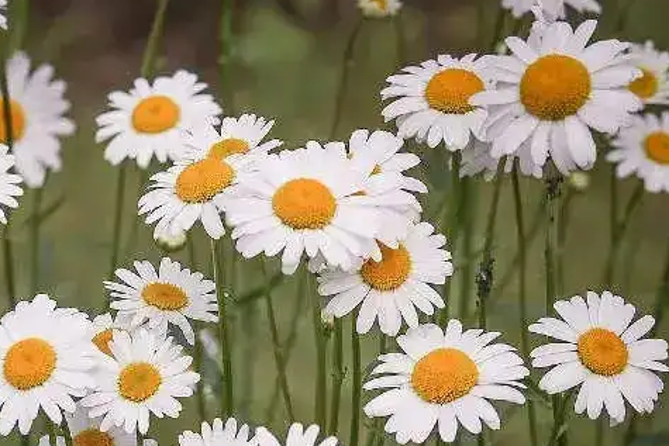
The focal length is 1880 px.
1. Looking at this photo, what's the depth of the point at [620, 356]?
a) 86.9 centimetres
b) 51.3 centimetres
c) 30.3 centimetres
b
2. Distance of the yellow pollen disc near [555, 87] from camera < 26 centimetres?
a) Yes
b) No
b
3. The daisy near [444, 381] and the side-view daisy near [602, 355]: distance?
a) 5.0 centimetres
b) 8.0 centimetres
a
